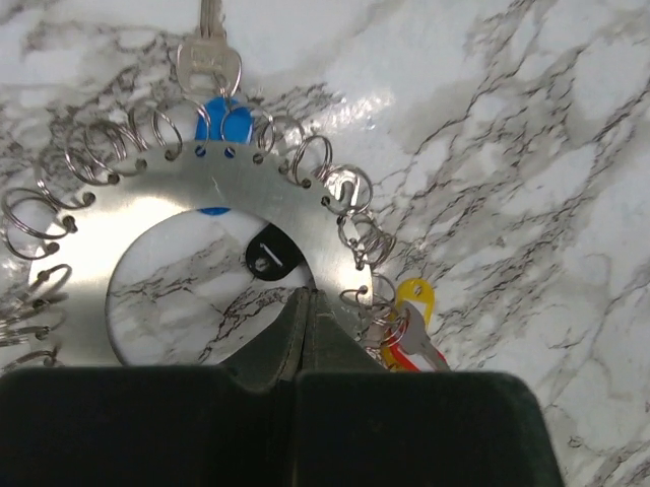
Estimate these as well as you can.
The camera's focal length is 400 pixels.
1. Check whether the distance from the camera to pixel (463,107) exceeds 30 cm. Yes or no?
no
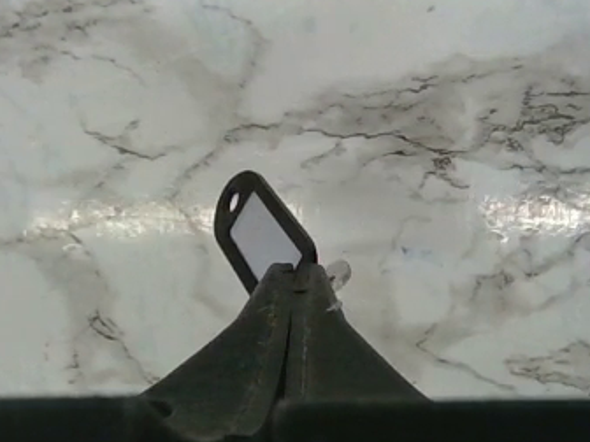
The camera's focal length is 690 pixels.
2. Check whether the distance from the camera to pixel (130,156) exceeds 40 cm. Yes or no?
no
